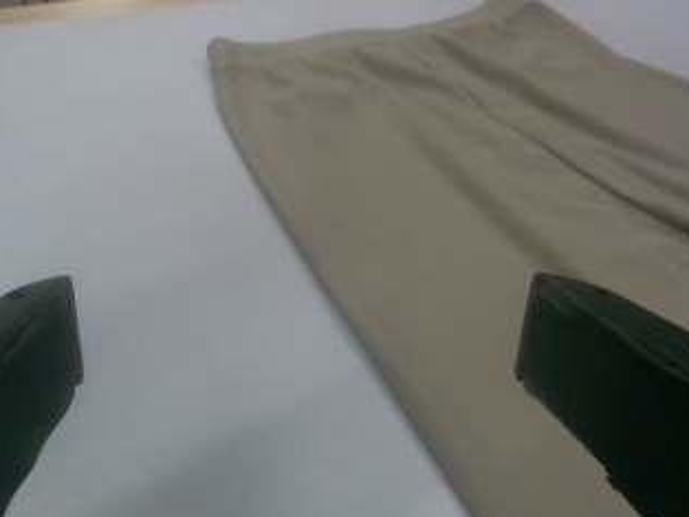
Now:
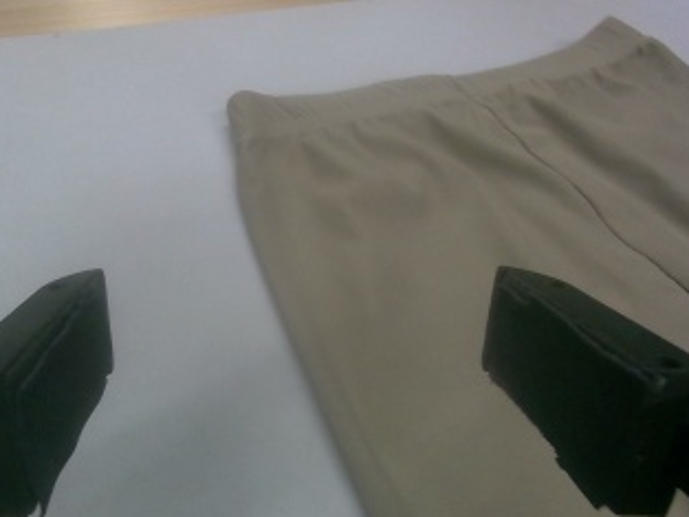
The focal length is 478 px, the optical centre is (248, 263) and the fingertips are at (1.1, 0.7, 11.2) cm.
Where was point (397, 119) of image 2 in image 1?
[333, 53]
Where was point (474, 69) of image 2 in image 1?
[395, 25]
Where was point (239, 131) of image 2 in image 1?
[215, 64]
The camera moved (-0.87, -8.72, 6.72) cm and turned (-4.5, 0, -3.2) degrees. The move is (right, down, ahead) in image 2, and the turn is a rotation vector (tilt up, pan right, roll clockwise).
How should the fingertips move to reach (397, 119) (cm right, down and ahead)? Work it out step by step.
Same point in image 1: (333, 53)
Lens distortion: small
Without the rotation = (333, 53) rotated by (4.5, 0, 3.2) degrees = (349, 12)
Shift in y = 12 - 119 = -107 px
Pixels from centre = 12 - 263 = -251 px
Depth = (focal length * move down - pixels from centre * move ahead) / shift = (478 * (-8.72) - (-251) * 6.72) / (-107) = (-4168.16 - (-1686.72)) / (-107) = -2481.44 / (-107) = 23.2 cm
Right of the camera = (x - centre x) * depth / focal length = (397 - 248) * 23.2 / 478 = 7.2 cm
Down from the camera = (y - centre y) * depth / focal length = (119 - 263) * 23.2 / 478 = -7.0 cm
From the fingertips = (right, down, depth) - fingertips = (7.2, -7.0, 23.2) - (1.1, 0.7, 11.2) = (6.1, -7.7, 12.0) cm
Would the fingertips close on that exact spot? no
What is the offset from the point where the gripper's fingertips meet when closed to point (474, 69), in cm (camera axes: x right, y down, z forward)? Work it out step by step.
Same point in image 1: (395, 25)
Lens distortion: small
Without the rotation = (395, 25) rotated by (4.5, 0, 3.2) degrees = (416, -15)
Shift in y = -15 - 69 = -84 px
Pixels from centre = -15 - 263 = -278 px
Depth = (focal length * move down - pixels from centre * move ahead) / shift = (478 * (-8.72) - (-278) * 6.72) / (-84) = (-4168.16 - (-1868.16)) / (-84) = -2300 / (-84) = 27.4 cm
Right of the camera: about 13.1 cm
Down from the camera: about -11.2 cm
From the fingertips = (right, down, depth) - fingertips = (13.1, -11.2, 27.4) - (1.1, 0.7, 11.2) = (12.0, -11.9, 16.2) cm
Would the fingertips close on that exact spot? no
